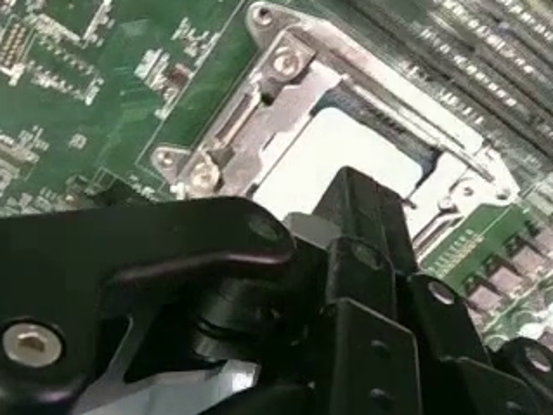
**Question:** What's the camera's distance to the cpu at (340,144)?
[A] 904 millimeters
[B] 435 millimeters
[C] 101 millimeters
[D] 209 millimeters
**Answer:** D

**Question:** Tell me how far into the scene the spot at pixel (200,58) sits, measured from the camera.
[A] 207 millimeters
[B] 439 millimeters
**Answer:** A

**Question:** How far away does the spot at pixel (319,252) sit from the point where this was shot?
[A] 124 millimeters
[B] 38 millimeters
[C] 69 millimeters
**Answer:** A

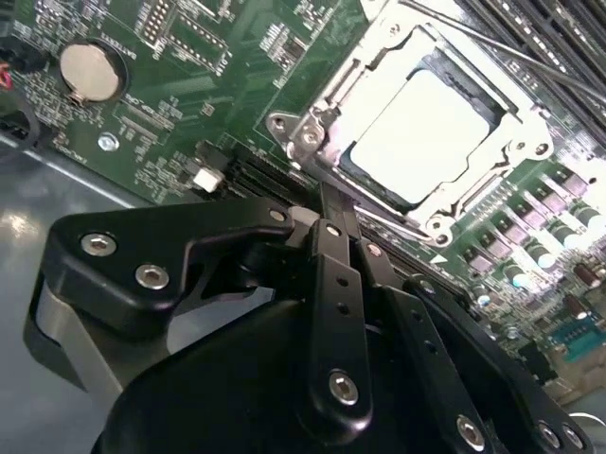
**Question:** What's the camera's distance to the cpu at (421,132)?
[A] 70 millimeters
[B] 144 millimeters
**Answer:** B

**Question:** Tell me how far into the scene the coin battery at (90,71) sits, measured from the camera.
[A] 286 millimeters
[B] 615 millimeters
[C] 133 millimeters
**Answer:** C

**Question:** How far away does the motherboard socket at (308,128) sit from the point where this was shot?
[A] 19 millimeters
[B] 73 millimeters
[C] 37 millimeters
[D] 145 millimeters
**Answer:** D

